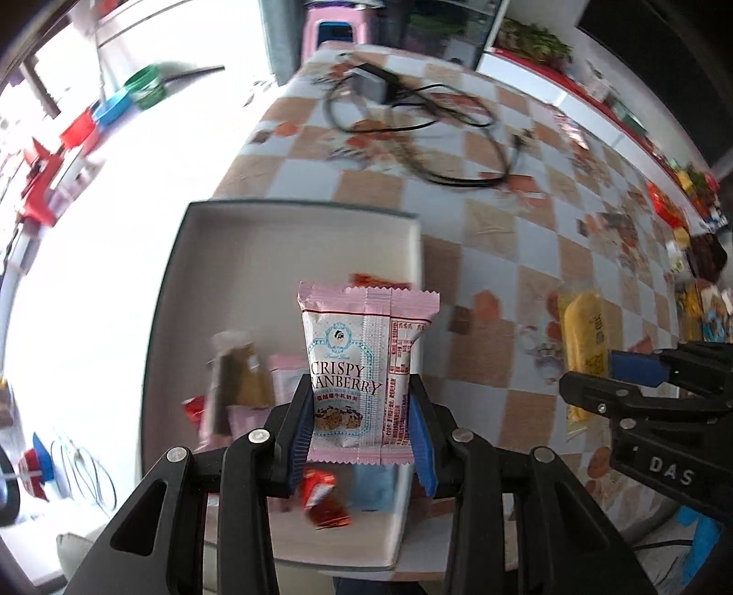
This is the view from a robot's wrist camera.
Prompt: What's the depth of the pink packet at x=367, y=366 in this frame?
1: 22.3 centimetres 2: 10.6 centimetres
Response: 2

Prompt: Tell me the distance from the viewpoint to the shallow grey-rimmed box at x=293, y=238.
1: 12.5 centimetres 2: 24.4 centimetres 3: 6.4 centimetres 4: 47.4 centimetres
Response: 2

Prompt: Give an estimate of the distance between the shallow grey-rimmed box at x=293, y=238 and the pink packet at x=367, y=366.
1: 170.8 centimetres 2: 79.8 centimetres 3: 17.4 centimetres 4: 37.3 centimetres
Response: 3

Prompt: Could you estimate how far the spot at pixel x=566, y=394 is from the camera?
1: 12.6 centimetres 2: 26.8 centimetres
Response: 1

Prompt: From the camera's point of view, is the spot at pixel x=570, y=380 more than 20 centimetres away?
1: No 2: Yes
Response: 1

